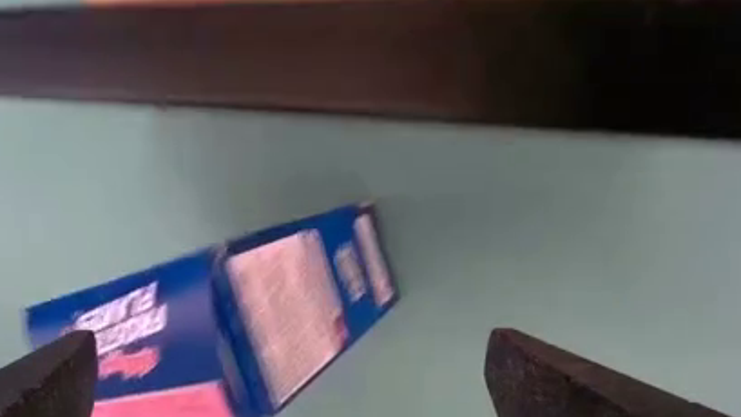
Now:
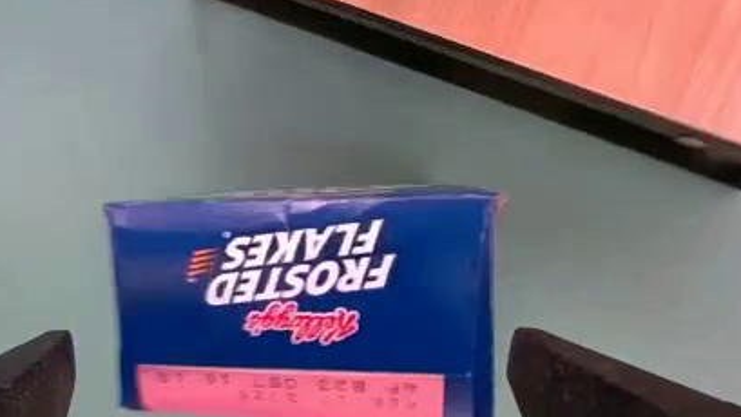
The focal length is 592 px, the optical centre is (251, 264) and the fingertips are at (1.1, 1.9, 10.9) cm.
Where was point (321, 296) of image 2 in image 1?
[133, 342]
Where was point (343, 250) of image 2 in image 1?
[137, 308]
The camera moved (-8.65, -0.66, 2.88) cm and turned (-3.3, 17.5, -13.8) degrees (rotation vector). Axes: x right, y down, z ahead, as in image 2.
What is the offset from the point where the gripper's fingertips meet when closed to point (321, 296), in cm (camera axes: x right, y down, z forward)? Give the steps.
In image 1: (133, 342)
Lens distortion: small
Corrected for the turn = (133, 342) rotated by (3.3, -17.5, 13.8) degrees = (-85, 258)
Disparity in x = -85 − 321 = -406 px
Pixels from centre = -85 − 251 = -336 px
Depth = (focal length × move right − pixels from centre × move ahead) ÷ disparity = (592 × (-8.65) − (-336) × 2.88) ÷ (-406) = (-5120.8 − (-967.68)) ÷ (-406) = -4153.12 ÷ (-406) = 10.2 cm
Right of the camera = (x − centre x) × depth ÷ focal length = (321 − 251) × 10.2 ÷ 592 = 1.2 cm
Down from the camera = (y − centre y) × depth ÷ focal length = (296 − 264) × 10.2 ÷ 592 = 0.6 cm
Offset = (right, down, depth) − fingertips = (1.2, 0.6, 10.2) − (1.1, 1.9, 10.9) = (0.1, -1.3, -0.7) cm
If I closed now, would that point be between the fingertips? maybe
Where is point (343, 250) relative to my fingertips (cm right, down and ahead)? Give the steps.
In image 1: (137, 308)
Lens distortion: small
Corrected for the turn = (137, 308) rotated by (3.3, -17.5, 13.8) degrees = (-71, 222)
Disparity in x = -71 − 343 = -414 px
Pixels from centre = -71 − 251 = -322 px
Depth = (focal length × move right − pixels from centre × move ahead) ÷ disparity = (592 × (-8.65) − (-322) × 2.88) ÷ (-414) = (-5120.8 − (-927.36)) ÷ (-414) = -4193.44 ÷ (-414) = 10.1 cm
Right of the camera = (x − centre x) × depth ÷ focal length = (343 − 251) × 10.1 ÷ 592 = 1.6 cm
Down from the camera = (y − centre y) × depth ÷ focal length = (250 − 264) × 10.1 ÷ 592 = -0.2 cm
Offset = (right, down, depth) − fingertips = (1.6, -0.2, 10.1) − (1.1, 1.9, 10.9) = (0.5, -2.1, -0.8) cm
If I closed now, would that point be between the fingertips? no
